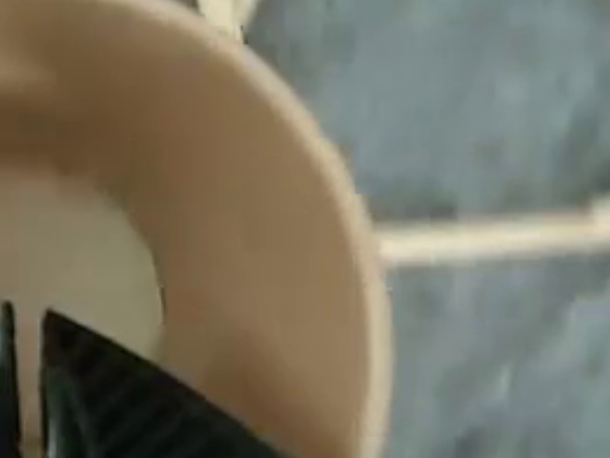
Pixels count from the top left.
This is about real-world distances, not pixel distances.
[request] What distance is there between the spot at pixel <585, 314> and the spot at pixel <534, 239>? A rough figure will do.
[reply] I get 2cm.
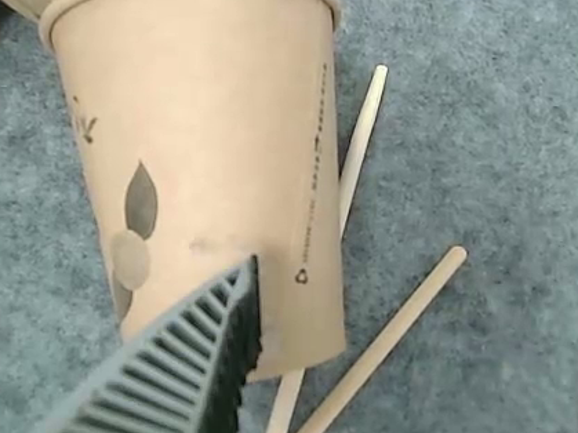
[request] What distance is there between the spot at pixel <569, 317> and the paper cup at <210, 156>? A rough figure will do.
[reply] I get 15cm.
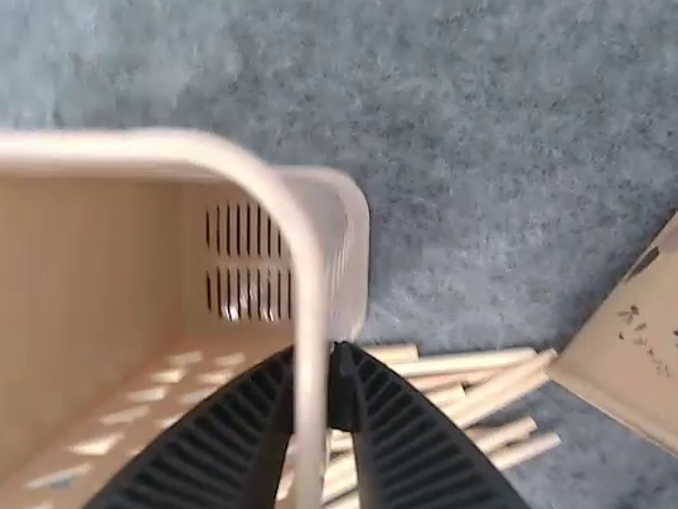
[request] What distance is there between the spot at pixel <516, 481> and the spot at pixel <470, 376>? A rough figure will do.
[reply] I get 5cm.
